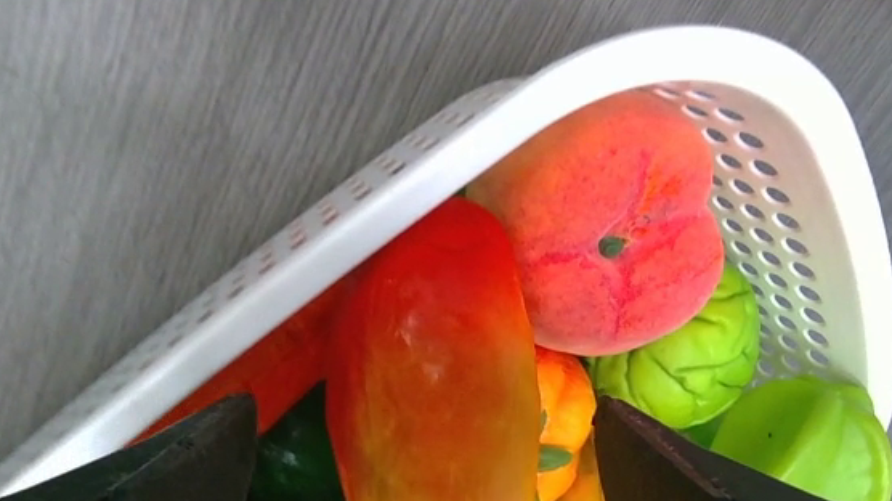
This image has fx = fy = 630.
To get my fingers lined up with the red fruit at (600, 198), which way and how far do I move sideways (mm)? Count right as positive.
47
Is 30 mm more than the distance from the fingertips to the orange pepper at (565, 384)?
no
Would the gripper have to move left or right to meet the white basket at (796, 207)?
right
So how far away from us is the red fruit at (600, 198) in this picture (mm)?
166
